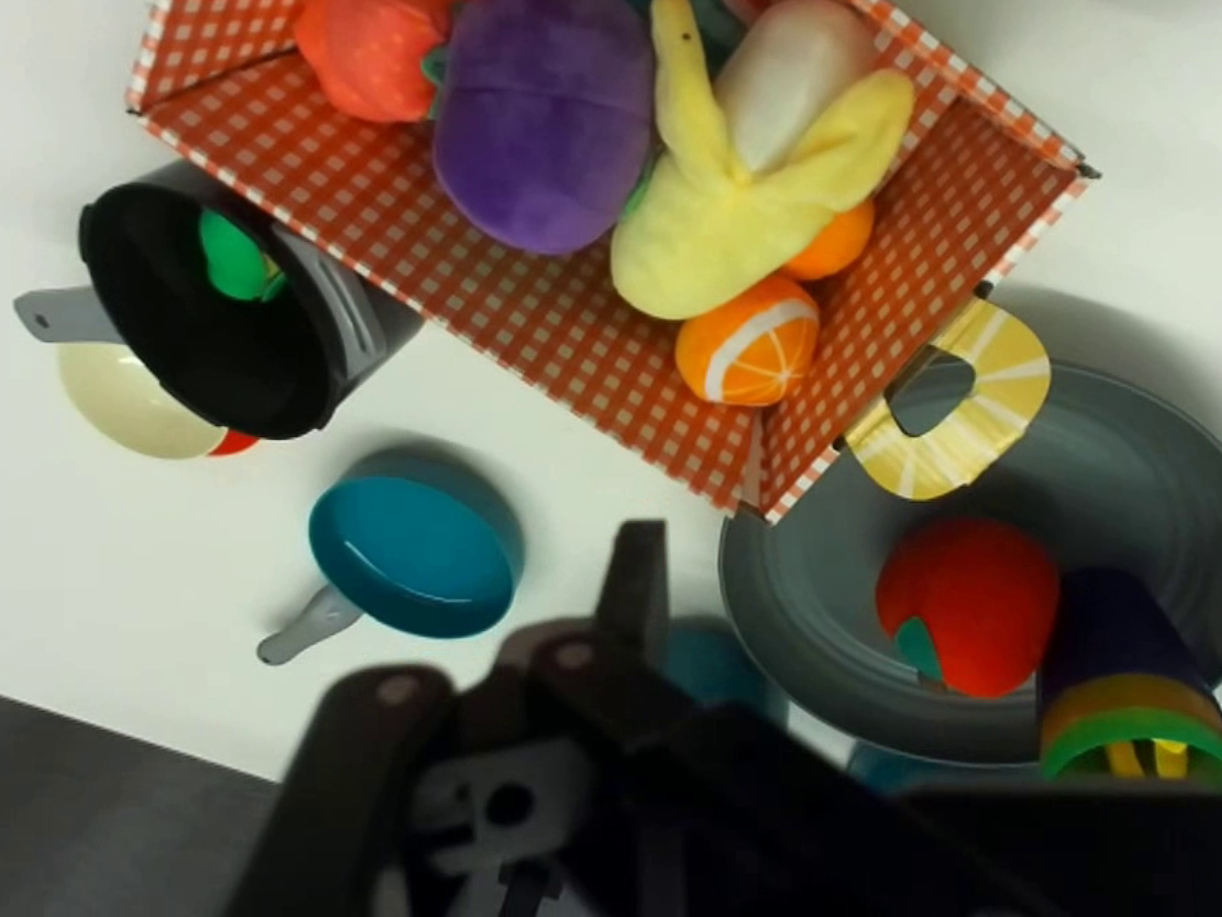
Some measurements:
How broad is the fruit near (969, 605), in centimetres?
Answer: approx. 7.8 cm
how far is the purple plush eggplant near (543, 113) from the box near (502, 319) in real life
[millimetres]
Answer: approx. 98 mm
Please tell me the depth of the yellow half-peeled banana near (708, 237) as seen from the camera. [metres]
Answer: approx. 0.324 m
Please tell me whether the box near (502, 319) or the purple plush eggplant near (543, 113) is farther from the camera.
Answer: the box
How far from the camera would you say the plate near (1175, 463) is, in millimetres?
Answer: approx. 440 mm
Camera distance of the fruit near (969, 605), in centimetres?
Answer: approx. 43.5 cm
